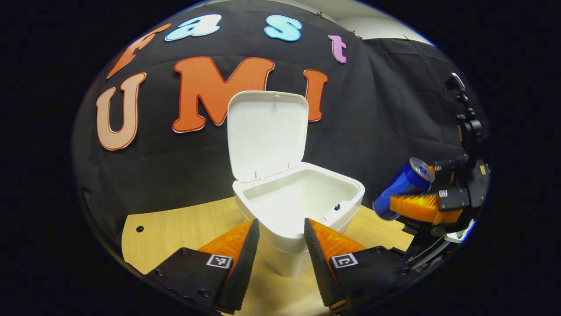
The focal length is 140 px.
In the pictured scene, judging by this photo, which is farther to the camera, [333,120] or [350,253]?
[333,120]

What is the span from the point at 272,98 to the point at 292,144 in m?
0.14

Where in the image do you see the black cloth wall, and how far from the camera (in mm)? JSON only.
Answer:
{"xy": [385, 114], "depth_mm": 511}

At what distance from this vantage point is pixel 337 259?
0.06 m

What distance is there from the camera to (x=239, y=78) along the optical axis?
435 millimetres

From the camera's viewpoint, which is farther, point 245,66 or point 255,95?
point 245,66

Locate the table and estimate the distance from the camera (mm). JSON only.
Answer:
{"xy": [175, 228], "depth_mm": 394}

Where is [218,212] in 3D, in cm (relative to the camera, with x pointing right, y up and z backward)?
(-26.2, -25.9, -52.9)

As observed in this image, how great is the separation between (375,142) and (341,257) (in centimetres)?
68.8

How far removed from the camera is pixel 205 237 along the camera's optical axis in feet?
1.31

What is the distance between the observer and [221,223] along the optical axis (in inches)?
18.70

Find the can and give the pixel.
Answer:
(403,188)

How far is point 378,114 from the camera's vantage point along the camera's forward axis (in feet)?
1.81

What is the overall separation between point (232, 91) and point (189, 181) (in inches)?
16.86

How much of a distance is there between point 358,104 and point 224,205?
0.90 metres

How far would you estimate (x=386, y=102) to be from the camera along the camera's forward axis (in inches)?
19.41

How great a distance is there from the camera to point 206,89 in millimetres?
391

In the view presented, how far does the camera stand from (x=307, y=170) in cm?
36.5

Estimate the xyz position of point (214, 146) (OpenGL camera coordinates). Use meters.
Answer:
(-0.244, 0.054, -0.490)

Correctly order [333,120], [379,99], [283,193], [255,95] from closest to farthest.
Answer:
[255,95] → [283,193] → [379,99] → [333,120]

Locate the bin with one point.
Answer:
(302, 219)
